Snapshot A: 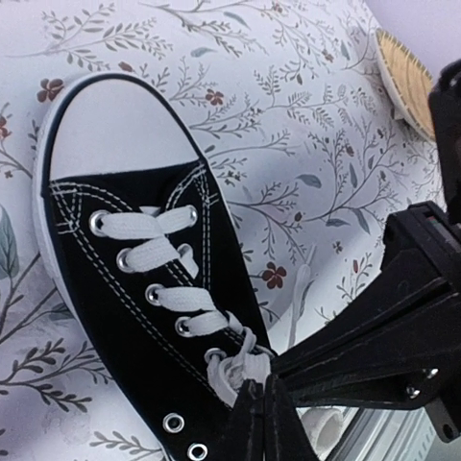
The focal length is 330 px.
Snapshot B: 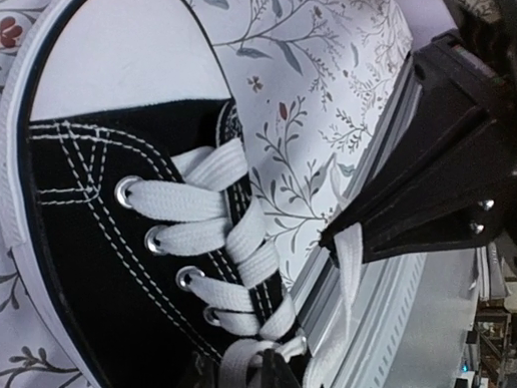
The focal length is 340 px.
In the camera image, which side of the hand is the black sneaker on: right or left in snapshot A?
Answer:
Left
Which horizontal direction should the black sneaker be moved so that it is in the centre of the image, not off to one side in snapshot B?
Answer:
Right
